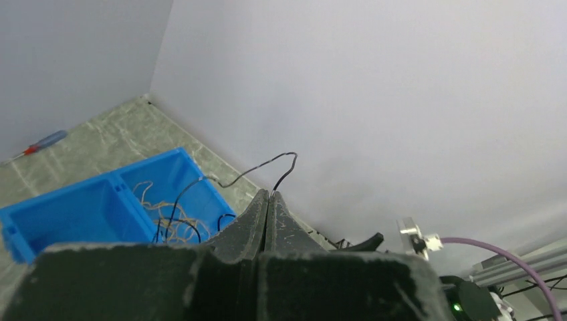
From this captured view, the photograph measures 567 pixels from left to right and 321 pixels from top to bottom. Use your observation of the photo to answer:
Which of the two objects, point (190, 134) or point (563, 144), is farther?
point (190, 134)

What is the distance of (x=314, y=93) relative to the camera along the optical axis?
63.8cm

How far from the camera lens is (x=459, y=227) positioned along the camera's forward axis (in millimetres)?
688

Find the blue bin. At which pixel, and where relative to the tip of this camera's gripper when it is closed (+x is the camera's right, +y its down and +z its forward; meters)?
[101, 201], offset (-0.327, 0.055, 0.376)

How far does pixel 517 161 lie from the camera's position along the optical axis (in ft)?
1.848

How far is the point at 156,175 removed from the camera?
59.2cm

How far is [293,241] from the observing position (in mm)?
82

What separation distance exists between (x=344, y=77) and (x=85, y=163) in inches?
22.34

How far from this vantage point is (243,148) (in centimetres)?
79.6

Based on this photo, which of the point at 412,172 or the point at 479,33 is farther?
the point at 412,172

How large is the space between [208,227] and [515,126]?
64.0 cm

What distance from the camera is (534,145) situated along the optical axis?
1.762ft

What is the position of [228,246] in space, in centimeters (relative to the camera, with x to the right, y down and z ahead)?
(-1.5, 2.2, 7.7)

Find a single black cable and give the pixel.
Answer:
[257,168]

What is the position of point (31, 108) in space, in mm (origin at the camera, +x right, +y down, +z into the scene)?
(-449, -96, 508)

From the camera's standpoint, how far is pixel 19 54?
0.430m

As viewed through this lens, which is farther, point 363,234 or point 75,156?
point 363,234

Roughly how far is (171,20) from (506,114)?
72.8cm

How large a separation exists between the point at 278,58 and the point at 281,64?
0.014 meters
